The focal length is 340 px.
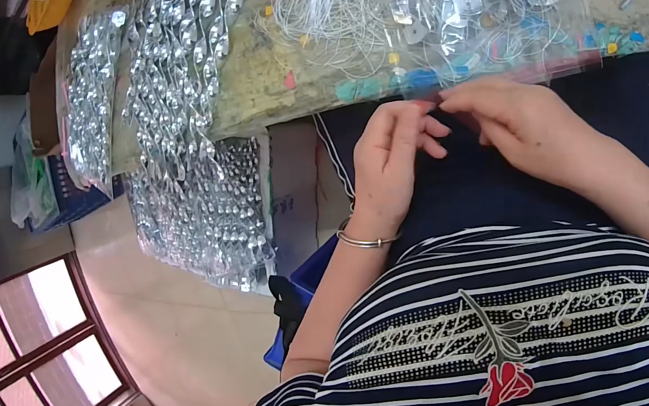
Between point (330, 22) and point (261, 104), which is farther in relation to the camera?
point (261, 104)

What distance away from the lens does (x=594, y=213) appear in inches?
8.62

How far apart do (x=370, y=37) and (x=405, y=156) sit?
12.9 centimetres

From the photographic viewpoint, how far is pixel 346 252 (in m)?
0.32

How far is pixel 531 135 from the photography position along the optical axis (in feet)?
0.65

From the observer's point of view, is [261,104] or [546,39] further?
[261,104]

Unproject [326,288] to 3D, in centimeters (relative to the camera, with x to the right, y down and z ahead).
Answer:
(-0.1, 8.7, 33.6)

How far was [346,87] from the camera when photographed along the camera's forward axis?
1.054ft

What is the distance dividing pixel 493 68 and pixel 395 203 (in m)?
0.16

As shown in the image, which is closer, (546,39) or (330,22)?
(546,39)

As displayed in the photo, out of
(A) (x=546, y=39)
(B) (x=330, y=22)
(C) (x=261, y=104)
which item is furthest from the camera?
(C) (x=261, y=104)

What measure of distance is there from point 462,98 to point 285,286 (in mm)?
455

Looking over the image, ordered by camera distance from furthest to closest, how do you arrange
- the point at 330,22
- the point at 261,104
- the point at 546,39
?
1. the point at 261,104
2. the point at 330,22
3. the point at 546,39

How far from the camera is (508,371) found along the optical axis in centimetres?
15.4

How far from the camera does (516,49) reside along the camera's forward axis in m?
0.25

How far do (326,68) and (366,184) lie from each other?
13.0 centimetres

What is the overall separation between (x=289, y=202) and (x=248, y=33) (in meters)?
0.58

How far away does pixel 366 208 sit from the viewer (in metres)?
0.30

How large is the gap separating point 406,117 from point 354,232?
4.59 inches

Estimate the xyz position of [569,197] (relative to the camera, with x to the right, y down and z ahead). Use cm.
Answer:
(21.4, 0.1, 24.1)

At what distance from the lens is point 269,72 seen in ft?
1.16

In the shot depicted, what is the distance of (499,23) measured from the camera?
0.798 ft

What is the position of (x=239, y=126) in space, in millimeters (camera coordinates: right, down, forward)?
(-103, -86, 383)
